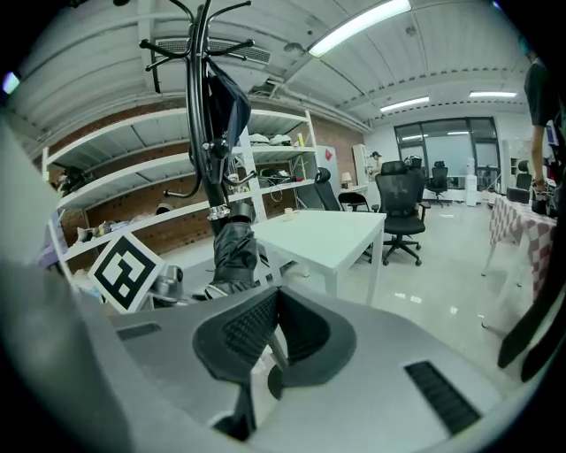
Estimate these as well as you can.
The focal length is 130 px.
closer to viewer the spot at pixel <279, 207> vs the spot at pixel <181, 131> - the spot at pixel <181, 131>
the spot at pixel <285, 109> z distance from camera - 81.7 inches
estimated depth of the spot at pixel <214, 208> - 9.1 inches
less depth (the spot at pixel <397, 218> vs the spot at pixel <248, 264>) - the spot at pixel <248, 264>
the spot at pixel <168, 279> camera range - 4.9 inches
the spot at pixel <214, 208> to the spot at pixel <168, 279> straight line - 5.7 inches
